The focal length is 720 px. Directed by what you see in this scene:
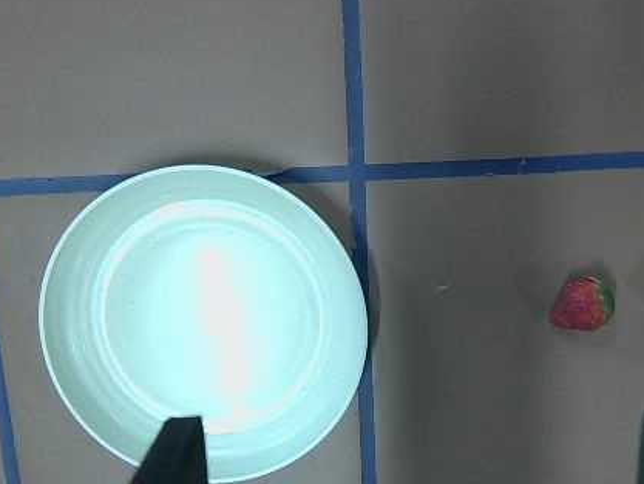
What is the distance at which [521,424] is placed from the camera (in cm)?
45.7

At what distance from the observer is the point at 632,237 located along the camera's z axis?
0.430m

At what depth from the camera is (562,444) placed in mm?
457

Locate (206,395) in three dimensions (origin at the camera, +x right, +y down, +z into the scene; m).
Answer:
(-0.073, 0.097, 0.462)

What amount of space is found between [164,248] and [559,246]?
241 mm

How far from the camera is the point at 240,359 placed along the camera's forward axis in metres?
0.457

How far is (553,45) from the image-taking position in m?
0.414

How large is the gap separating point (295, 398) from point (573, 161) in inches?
8.82

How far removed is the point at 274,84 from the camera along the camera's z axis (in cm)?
43.1

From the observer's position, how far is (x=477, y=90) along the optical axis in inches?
16.60

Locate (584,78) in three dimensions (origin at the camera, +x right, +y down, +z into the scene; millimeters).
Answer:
(153, -96, 415)

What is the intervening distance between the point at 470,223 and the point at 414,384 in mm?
109

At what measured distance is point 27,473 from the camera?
19.29 inches

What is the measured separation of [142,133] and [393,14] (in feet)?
0.538

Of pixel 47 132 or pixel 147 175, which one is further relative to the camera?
pixel 47 132

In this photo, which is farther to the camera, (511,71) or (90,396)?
(90,396)

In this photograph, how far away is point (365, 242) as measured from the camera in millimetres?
443

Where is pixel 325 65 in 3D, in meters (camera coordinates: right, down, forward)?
(0.002, -0.103, 0.426)

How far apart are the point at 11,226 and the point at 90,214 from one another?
6.6cm

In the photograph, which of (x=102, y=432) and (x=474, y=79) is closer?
(x=474, y=79)

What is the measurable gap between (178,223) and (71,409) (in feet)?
0.430
